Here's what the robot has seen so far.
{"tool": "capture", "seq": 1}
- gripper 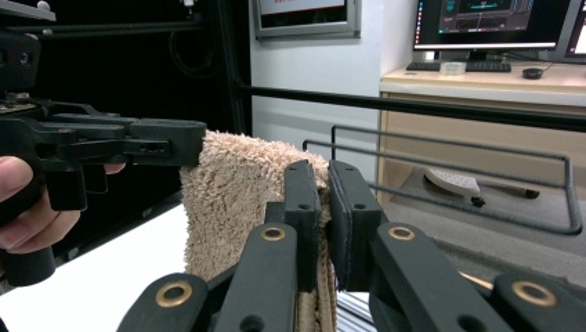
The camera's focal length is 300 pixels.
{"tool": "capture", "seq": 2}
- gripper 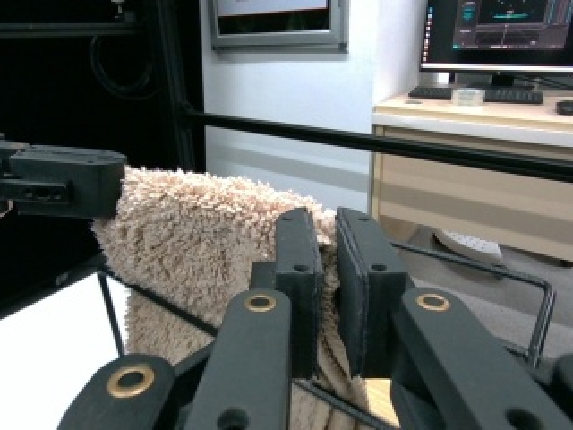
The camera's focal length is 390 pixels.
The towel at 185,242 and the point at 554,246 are 1.35 m apart.
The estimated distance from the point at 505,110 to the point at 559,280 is 0.85 m.
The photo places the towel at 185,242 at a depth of 0.16 m.
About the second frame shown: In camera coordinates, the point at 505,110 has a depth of 1.21 m.
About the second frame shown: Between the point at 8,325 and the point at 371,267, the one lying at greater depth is the point at 8,325.
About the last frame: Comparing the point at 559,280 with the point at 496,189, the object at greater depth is the point at 559,280.
